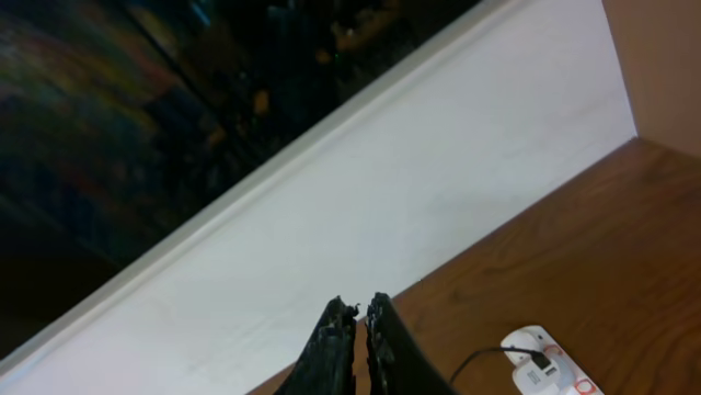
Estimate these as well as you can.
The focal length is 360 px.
1. How far from the camera would you say the surface at column 105, row 212 is? In inches, please. Format: JSON
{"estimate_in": 52.9}
2. How far would I have to move to get from the surface at column 266, row 105 to the surface at column 556, row 190 in a straight line? In inches, please. Format: JSON
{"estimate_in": 43.1}
3. Assess if the surface at column 556, row 190 is at a larger distance from the camera than the surface at column 667, row 360. Format: JSON
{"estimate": true}
4. If you measured straight from the surface at column 334, row 185 to the surface at column 370, row 277 with a ruler, what would you get? In inches, please. Format: JSON
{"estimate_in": 8.5}
5. When you look at this picture and think about how far things are from the camera, which would you say is nearer, the surface at column 334, row 185 or the surface at column 370, row 277? Format: JSON
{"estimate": "surface at column 334, row 185"}
6. I'd like the distance from the camera to the surface at column 266, row 105. In inches, please. Format: JSON
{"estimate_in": 56.1}
